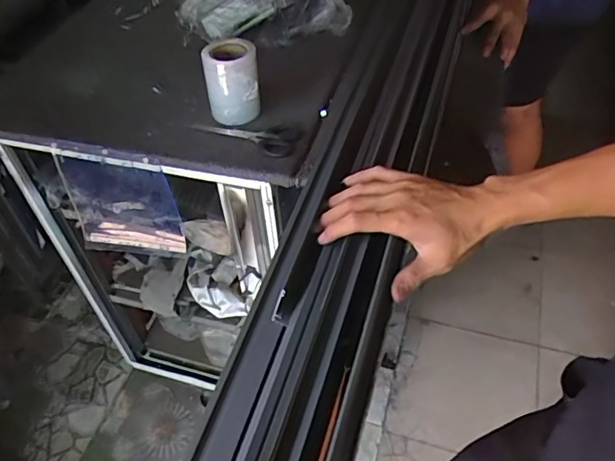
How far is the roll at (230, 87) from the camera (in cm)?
79.1
